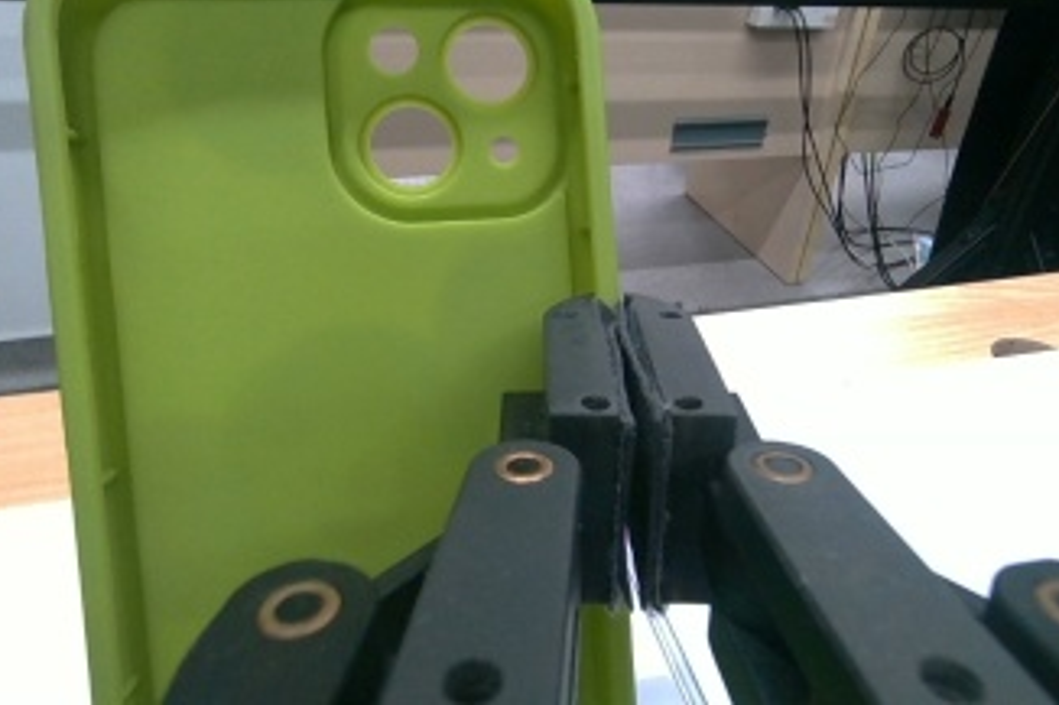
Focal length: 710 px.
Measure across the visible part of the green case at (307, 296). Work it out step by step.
Actual size: about 9.1 cm
Edge pixels: (57, 322), (616, 264)
Size in the image = sqrt((616 - 57)^2 + (322 - 264)^2) = 562 px
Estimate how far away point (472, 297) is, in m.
0.14
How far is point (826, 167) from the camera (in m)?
1.55
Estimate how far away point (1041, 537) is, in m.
0.26
